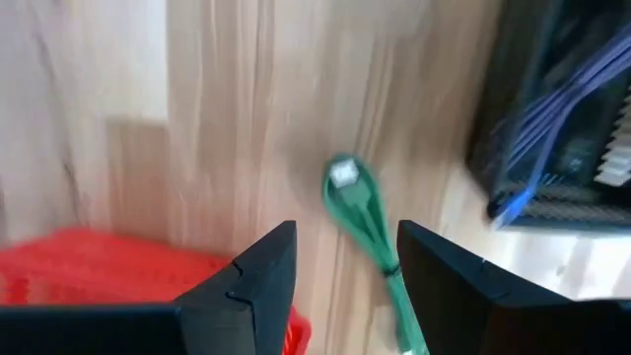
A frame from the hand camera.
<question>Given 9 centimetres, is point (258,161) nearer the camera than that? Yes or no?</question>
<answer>No.</answer>
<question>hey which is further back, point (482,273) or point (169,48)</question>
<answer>Point (169,48).</answer>
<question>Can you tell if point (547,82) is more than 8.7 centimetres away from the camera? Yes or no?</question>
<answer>Yes.</answer>
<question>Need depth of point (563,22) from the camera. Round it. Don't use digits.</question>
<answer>Seventeen centimetres.</answer>
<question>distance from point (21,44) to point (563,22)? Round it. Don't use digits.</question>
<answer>Twenty-seven centimetres.</answer>
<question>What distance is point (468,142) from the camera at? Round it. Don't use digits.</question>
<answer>Nineteen centimetres.</answer>
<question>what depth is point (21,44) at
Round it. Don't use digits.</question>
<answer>Fifteen centimetres.</answer>
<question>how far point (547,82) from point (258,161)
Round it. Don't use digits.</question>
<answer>Sixteen centimetres.</answer>
